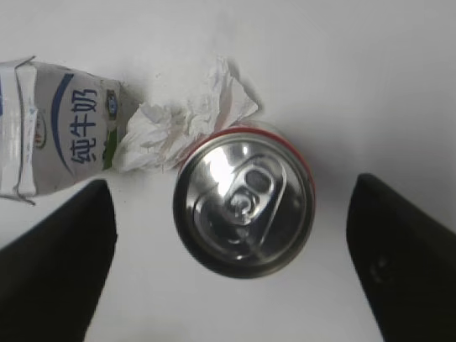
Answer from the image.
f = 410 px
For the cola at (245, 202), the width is 0.054 m.
